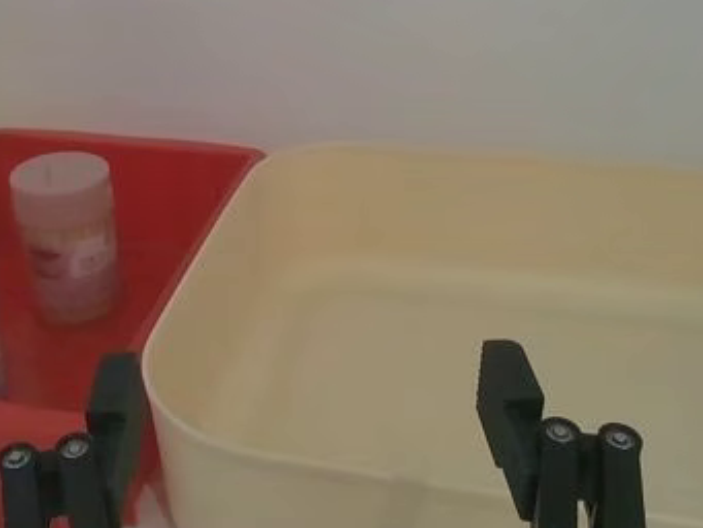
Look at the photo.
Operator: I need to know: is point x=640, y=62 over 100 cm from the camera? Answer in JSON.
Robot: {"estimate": false}
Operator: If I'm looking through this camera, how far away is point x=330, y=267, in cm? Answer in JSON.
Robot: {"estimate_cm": 45.2}
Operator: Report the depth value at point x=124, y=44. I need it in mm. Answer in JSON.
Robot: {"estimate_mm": 498}
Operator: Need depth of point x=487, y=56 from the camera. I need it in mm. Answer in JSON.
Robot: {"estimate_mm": 468}
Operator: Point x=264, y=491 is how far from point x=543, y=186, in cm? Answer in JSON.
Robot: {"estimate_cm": 25.7}
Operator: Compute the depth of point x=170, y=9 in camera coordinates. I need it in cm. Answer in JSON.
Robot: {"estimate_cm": 48.2}
